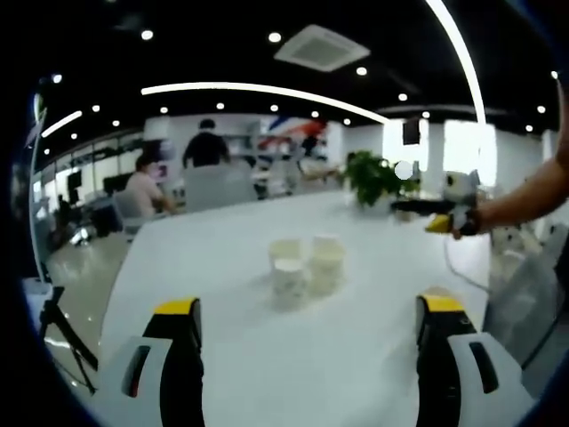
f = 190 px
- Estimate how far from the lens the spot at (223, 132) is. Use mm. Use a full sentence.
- The camera sees the spot at (223, 132) at a depth of 4361 mm.
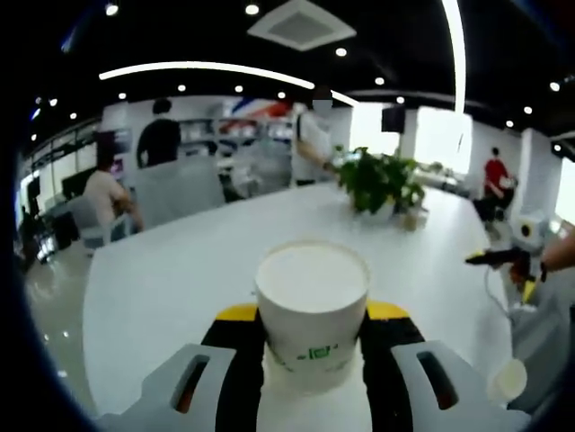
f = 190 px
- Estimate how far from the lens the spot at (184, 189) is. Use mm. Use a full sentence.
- The camera sees the spot at (184, 189) at a depth of 770 mm.
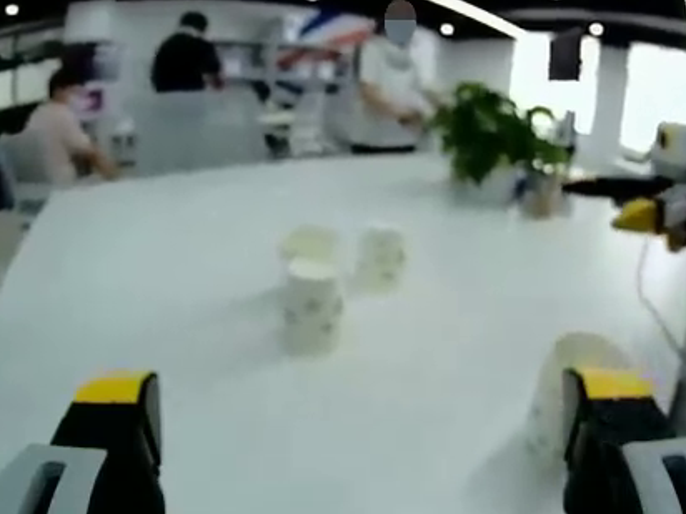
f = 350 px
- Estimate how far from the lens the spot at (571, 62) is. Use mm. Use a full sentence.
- The camera sees the spot at (571, 62) at a depth of 1563 mm.
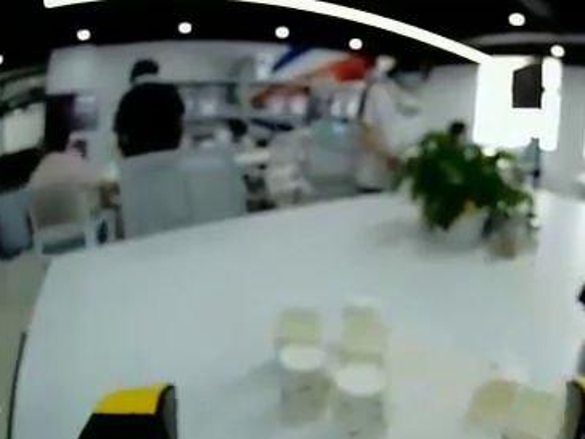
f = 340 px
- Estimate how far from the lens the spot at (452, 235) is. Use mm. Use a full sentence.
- The camera sees the spot at (452, 235) at a depth of 854 mm.
